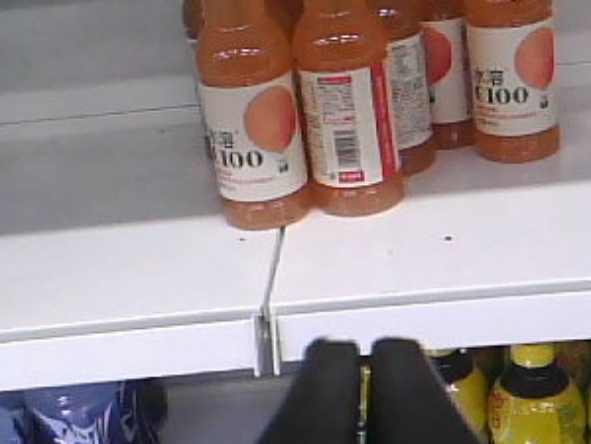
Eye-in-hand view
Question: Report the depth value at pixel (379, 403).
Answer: 99 millimetres

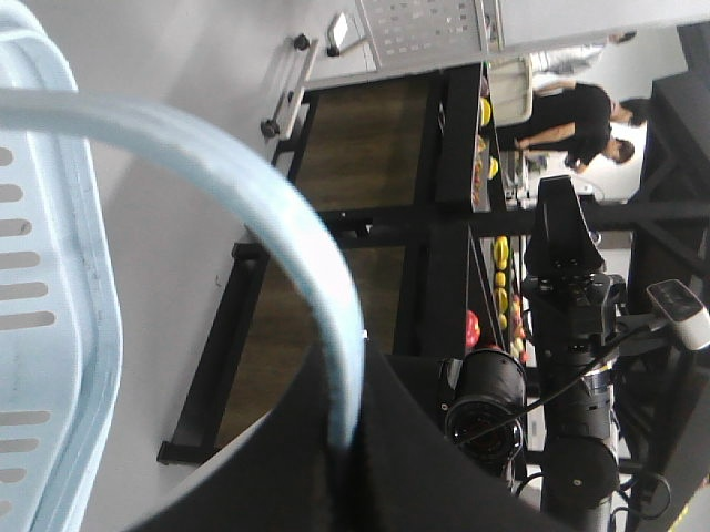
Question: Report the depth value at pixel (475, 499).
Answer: 64 millimetres

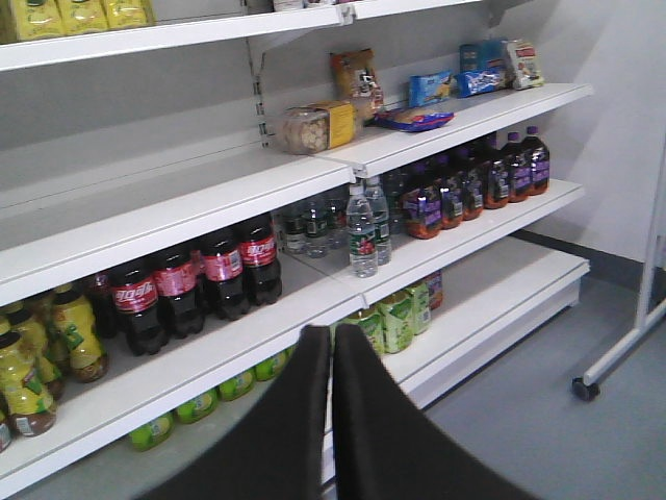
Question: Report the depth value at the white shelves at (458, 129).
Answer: 1190 millimetres

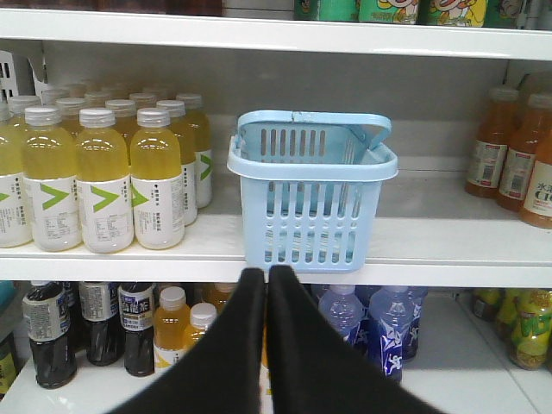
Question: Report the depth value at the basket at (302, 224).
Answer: 499 millimetres

